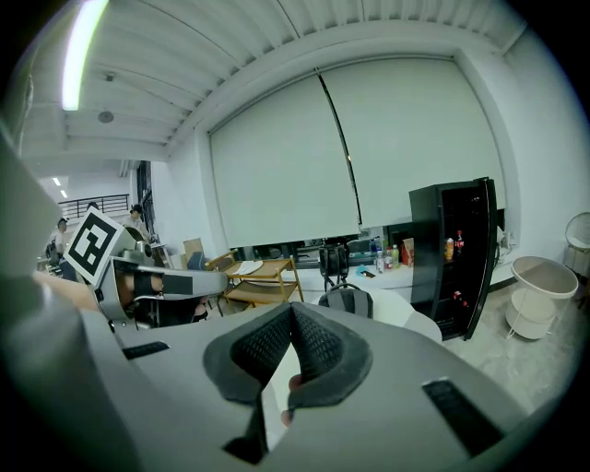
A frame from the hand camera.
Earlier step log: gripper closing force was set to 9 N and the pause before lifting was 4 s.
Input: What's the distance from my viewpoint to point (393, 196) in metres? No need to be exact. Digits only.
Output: 1.0
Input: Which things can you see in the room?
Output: Window blinds, bottles, a tall black cabinet, a wooden-framed seat, a round side table, a square marker
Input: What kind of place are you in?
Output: You are indoors in a white-walled room with large windows covered by pale blinds.
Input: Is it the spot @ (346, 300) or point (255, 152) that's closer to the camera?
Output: spot @ (346, 300)
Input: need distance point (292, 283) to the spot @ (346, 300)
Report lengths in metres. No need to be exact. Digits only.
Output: 0.6
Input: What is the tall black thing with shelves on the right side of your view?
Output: It looks like an open black cabinet or small fridge with a few items on its shelves.
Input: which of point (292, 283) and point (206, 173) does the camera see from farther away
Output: point (206, 173)
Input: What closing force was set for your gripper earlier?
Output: The closing force was set to 9 N.
